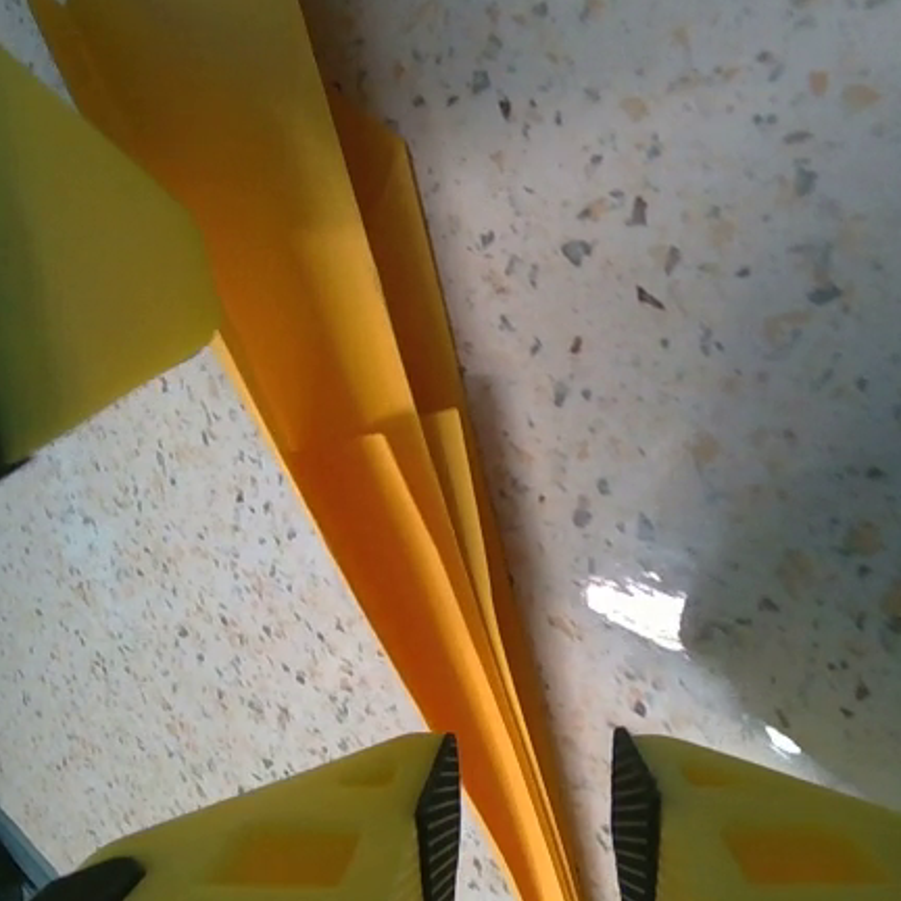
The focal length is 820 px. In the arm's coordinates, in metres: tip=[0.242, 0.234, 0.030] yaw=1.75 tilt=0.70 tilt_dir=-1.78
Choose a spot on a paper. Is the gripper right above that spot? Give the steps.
Paper: at (184, 57)
Spot straight below the gripper: (641, 696)
Gap right in the picture ≈ -0.087 m
Gap up in the picture ≈ 0.094 m
Picture right, in the arm's axes = (cos(yaw), sin(yaw)) = (cos(1.75), sin(1.75)) = (-0.178, 0.984)
Picture up, in the arm's axes = (-sin(yaw), cos(yaw)) = (-0.984, -0.178)
Move = gap right * picture right + gap up * picture up = -0.087 * (-0.178, 0.984) + 0.094 * (-0.984, -0.178) = (-0.077, -0.102) m
Goal = tip + move = (0.242, 0.234) + (-0.077, -0.102) = (0.165, 0.132) m
Length of the move = sqrt((-0.077)^2 + (-0.102)^2) = 0.128 m
Lined up (within 0.02 m)? 0.128 >= 0.02, so no
